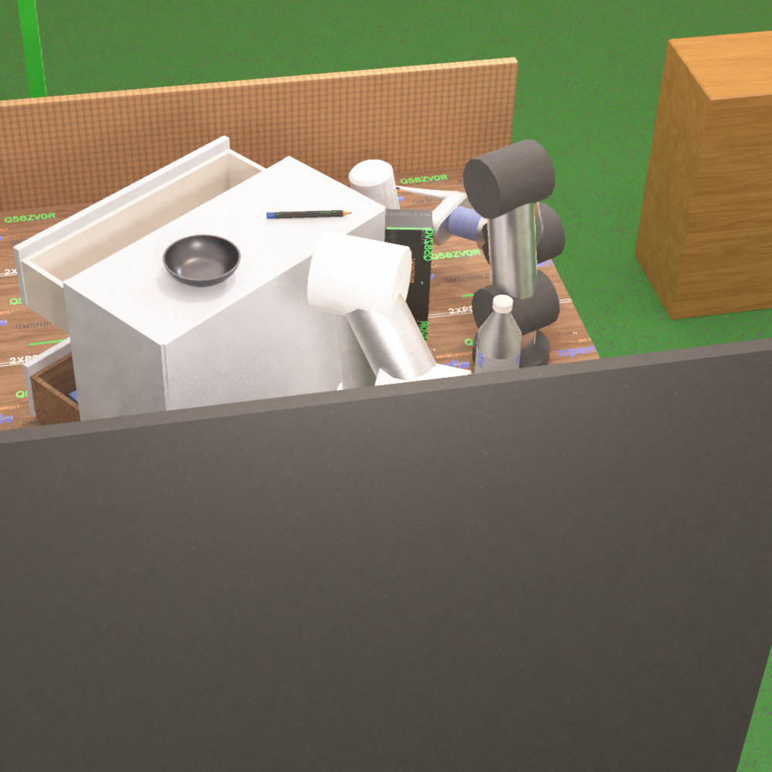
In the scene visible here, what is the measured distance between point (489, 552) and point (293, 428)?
0.334 meters

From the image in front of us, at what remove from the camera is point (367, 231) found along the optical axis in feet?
7.805

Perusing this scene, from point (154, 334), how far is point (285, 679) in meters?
0.496

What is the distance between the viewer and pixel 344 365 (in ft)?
7.218

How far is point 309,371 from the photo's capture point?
2.433 metres

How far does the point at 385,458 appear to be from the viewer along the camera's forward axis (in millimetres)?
1778

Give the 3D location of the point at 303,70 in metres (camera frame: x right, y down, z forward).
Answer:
(-0.247, -0.949, 4.841)

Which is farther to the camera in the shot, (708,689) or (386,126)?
(386,126)

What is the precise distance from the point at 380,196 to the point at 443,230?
0.465 feet

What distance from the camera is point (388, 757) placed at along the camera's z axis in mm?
2138

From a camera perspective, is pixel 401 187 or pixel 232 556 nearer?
pixel 232 556

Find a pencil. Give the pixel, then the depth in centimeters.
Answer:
(306, 214), 236.0 centimeters

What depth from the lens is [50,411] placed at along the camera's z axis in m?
2.493

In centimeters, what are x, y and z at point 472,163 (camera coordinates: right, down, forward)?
(13.4, -34.3, 247.8)

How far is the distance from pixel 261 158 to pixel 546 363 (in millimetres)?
731

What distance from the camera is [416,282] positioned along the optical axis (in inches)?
103.27

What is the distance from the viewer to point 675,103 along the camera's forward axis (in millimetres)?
3760

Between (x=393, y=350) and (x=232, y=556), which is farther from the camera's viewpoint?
(x=393, y=350)
